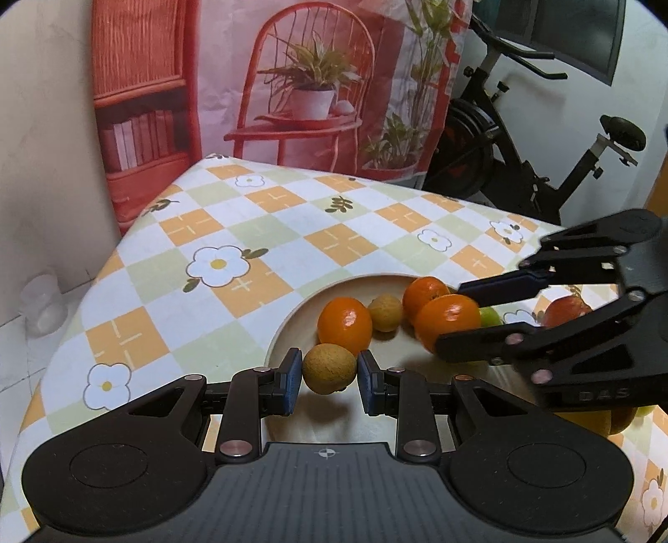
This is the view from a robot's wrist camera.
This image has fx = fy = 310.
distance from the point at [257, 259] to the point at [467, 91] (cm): 133
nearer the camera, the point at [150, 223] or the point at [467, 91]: point at [150, 223]
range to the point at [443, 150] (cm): 128
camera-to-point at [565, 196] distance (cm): 95
